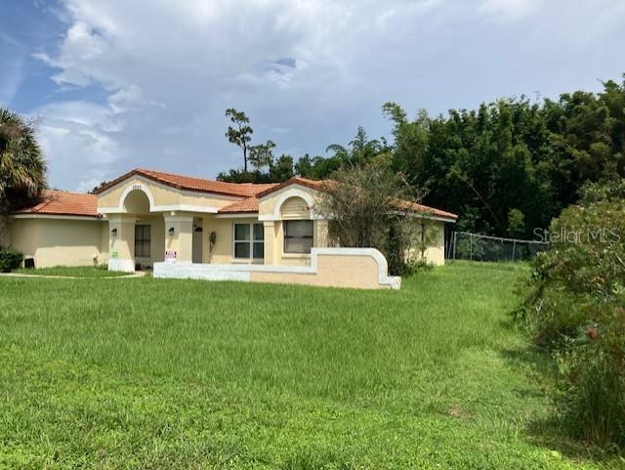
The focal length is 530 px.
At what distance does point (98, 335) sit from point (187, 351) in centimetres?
200

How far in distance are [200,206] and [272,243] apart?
404 centimetres

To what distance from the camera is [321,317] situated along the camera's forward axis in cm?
1148

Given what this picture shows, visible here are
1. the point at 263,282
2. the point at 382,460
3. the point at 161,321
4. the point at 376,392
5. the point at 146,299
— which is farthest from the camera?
the point at 263,282

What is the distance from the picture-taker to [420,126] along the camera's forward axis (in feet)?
131

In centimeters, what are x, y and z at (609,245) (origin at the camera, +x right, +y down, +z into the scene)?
(467, 17, 838)

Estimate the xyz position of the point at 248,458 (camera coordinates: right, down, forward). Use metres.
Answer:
(-0.53, 1.84, 4.39)

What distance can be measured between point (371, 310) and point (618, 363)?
7.28m

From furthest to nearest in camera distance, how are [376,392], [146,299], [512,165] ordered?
[512,165], [146,299], [376,392]

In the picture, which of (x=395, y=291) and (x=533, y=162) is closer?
(x=395, y=291)

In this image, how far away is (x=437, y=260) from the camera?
26438mm

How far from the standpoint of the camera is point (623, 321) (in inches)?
212

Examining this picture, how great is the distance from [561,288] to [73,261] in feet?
78.6

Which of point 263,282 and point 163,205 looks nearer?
point 263,282

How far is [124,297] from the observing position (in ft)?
46.0

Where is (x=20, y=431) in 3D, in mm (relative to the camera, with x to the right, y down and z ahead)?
(-2634, 1768, 4805)

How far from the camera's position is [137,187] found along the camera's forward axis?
2411 centimetres

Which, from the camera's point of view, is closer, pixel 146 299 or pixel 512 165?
pixel 146 299

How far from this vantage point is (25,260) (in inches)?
1003

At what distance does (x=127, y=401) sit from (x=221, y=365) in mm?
1884

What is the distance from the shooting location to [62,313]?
37.6ft

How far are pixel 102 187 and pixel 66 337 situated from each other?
17.6 m

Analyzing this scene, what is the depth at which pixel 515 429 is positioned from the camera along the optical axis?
568cm
